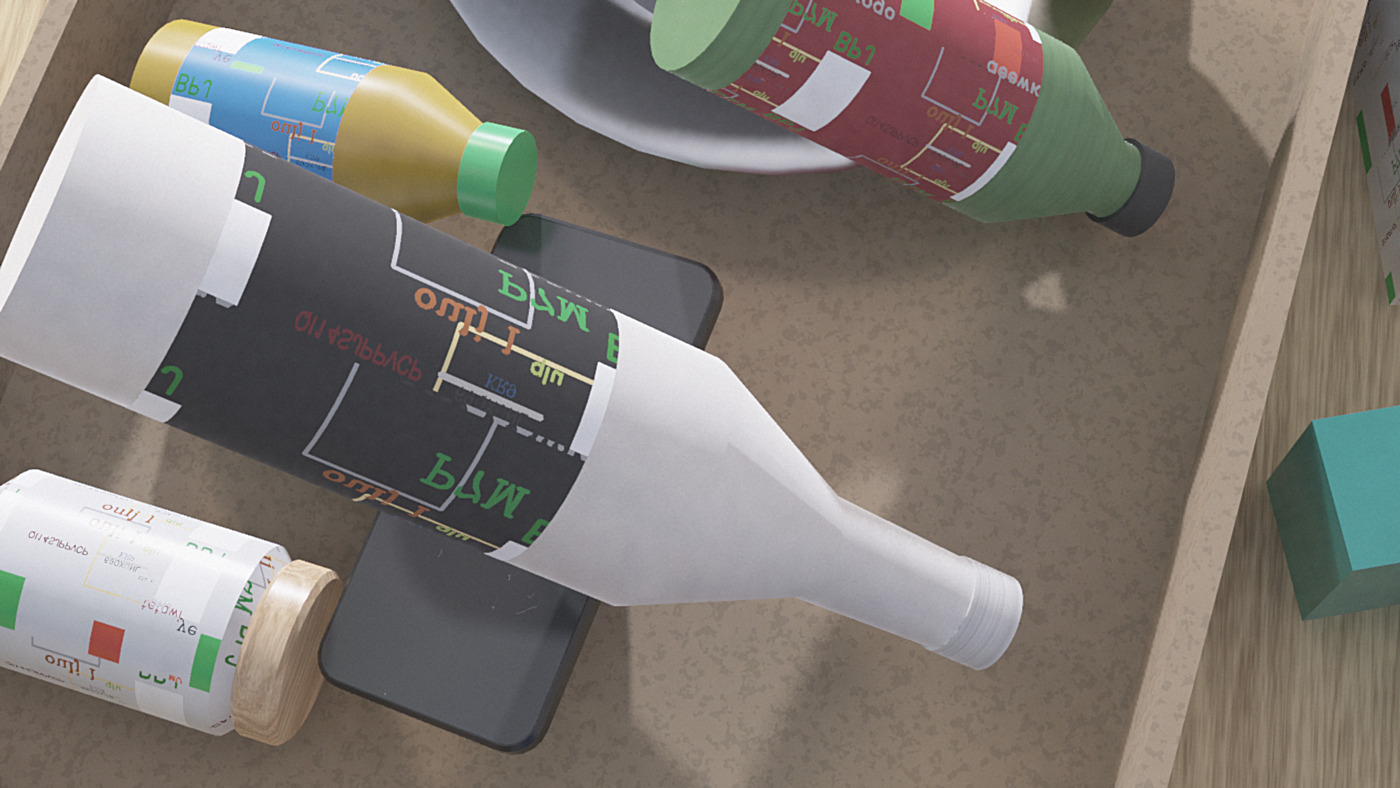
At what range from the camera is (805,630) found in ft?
2.447

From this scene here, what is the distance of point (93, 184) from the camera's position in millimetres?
564

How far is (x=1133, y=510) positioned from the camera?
757 millimetres

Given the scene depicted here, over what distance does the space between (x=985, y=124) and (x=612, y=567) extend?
7.36 inches

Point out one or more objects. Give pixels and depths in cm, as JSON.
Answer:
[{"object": "jar", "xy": [159, 610], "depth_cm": 68.9}]

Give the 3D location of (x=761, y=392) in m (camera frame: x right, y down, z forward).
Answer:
(0.020, -0.001, 0.772)

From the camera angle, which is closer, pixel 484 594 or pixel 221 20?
pixel 484 594

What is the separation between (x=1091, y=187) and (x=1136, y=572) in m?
0.125

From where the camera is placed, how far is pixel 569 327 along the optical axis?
0.618 meters

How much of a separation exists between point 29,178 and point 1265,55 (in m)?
0.419

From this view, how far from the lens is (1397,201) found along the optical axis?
0.764 m

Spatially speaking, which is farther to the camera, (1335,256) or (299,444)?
(1335,256)

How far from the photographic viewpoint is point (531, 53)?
79.2cm

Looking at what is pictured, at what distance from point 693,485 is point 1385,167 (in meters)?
0.293

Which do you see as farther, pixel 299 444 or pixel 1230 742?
pixel 1230 742

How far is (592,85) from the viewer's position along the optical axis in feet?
2.590

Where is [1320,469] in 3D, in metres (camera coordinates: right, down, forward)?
(0.187, 0.023, 0.701)

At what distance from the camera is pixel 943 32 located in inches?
27.45
